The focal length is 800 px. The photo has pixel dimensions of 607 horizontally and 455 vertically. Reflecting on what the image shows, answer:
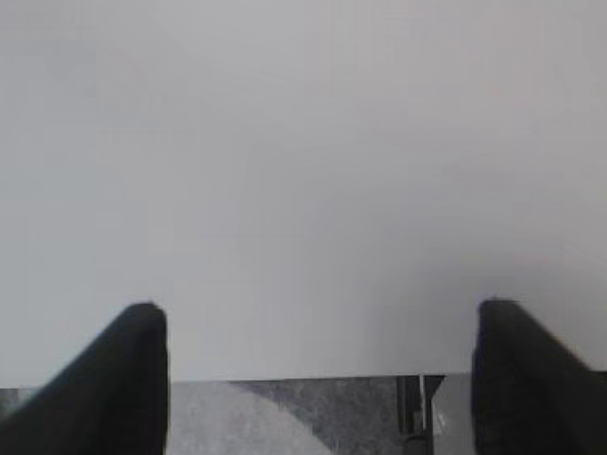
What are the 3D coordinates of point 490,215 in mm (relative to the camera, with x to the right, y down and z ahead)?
(76, -5, 324)

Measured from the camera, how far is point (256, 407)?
1238 millimetres

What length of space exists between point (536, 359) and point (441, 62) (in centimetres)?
23.2

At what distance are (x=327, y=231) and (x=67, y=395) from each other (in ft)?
0.797

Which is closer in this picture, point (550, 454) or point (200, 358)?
point (550, 454)

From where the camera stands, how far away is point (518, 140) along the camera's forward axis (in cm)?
31.8

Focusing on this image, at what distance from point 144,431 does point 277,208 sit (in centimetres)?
22.6

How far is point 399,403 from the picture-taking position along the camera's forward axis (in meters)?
1.169

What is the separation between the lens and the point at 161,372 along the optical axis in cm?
11.7

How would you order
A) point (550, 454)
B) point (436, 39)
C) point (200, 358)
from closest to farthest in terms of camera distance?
1. point (550, 454)
2. point (436, 39)
3. point (200, 358)

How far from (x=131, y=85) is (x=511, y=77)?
15.5 cm

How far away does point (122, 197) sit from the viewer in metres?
0.338

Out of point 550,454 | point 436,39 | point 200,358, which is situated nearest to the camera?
point 550,454

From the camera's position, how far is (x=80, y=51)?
328 mm

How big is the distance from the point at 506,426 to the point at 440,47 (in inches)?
9.16

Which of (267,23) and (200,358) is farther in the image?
(200,358)

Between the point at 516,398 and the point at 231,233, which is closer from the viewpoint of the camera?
the point at 516,398

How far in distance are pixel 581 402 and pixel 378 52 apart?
0.243 m

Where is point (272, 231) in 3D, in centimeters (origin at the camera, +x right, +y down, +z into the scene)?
(-1.3, 0.2, 33.4)

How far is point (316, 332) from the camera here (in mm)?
340

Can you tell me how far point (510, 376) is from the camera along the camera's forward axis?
10.1cm

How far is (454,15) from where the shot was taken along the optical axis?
0.311m

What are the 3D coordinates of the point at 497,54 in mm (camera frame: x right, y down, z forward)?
(77, -69, 312)
